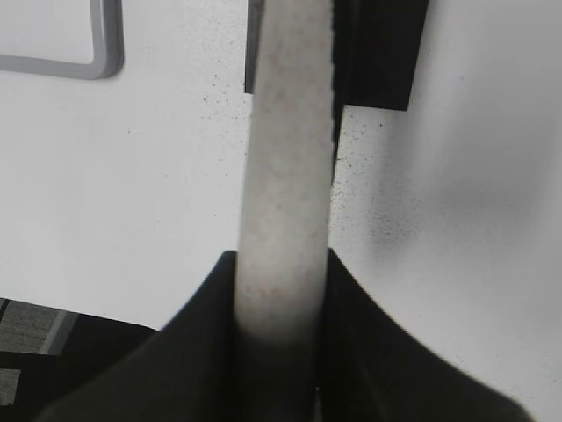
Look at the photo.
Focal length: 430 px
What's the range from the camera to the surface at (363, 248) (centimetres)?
23.4 centimetres
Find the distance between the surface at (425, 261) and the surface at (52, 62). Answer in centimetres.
21.6 centimetres
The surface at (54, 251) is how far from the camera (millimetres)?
269 millimetres
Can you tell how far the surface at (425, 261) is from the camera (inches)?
9.1 inches
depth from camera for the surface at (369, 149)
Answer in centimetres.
21.2 centimetres
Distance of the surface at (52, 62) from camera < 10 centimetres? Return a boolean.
False
